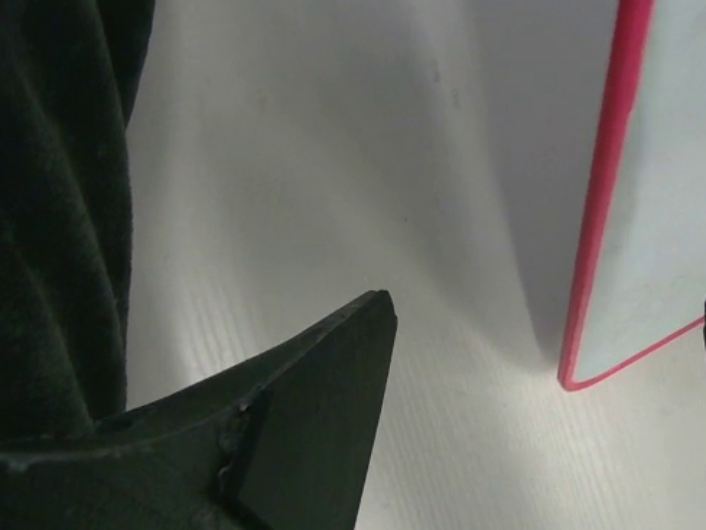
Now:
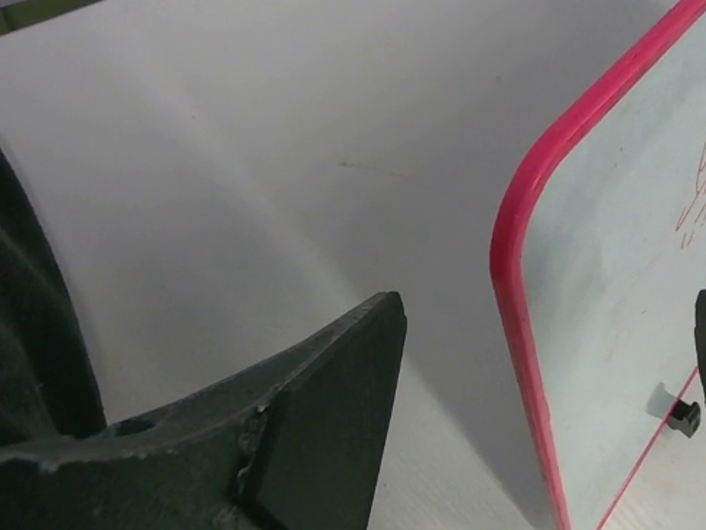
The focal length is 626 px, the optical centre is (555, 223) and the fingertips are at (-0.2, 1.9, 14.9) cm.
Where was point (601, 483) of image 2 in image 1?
[629, 330]
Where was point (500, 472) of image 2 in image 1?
[530, 276]
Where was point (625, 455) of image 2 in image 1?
[661, 323]
